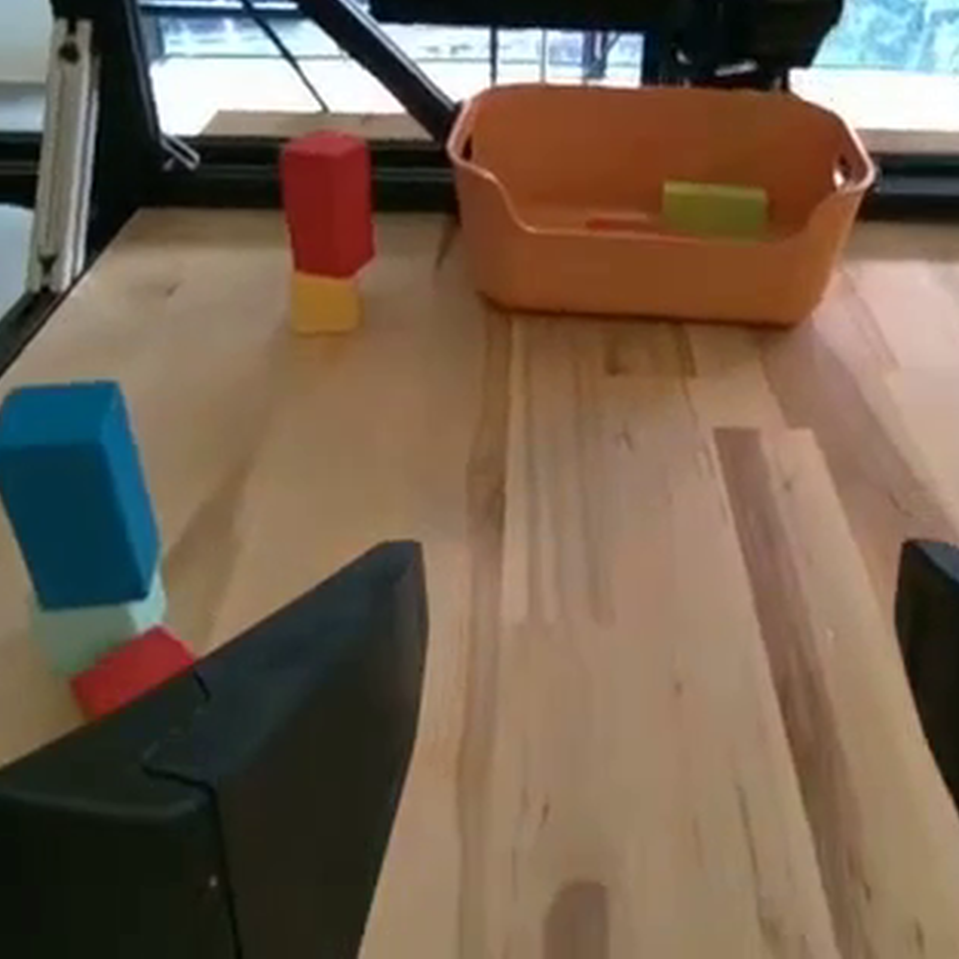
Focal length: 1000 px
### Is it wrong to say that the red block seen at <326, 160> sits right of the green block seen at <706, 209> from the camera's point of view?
Yes.

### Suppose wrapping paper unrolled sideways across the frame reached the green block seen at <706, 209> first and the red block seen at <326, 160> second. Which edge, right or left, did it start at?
Right.

